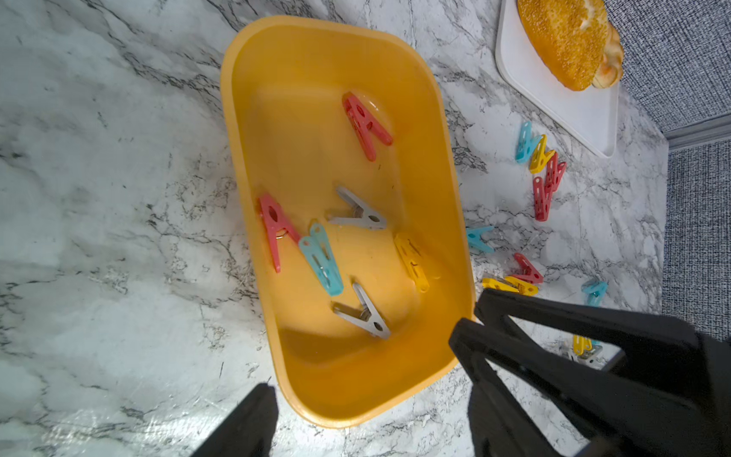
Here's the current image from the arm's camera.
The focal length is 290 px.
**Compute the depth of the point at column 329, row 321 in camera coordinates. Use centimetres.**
Close to 23.7 centimetres.

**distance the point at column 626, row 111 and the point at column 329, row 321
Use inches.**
26.3 inches or so.

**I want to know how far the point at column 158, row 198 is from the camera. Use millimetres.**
It's about 190 millimetres away.

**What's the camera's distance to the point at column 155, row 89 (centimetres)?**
About 19.4 centimetres from the camera.

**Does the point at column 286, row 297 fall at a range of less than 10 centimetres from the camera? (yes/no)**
no

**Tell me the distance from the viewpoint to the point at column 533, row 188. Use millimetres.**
I'd estimate 385 millimetres.

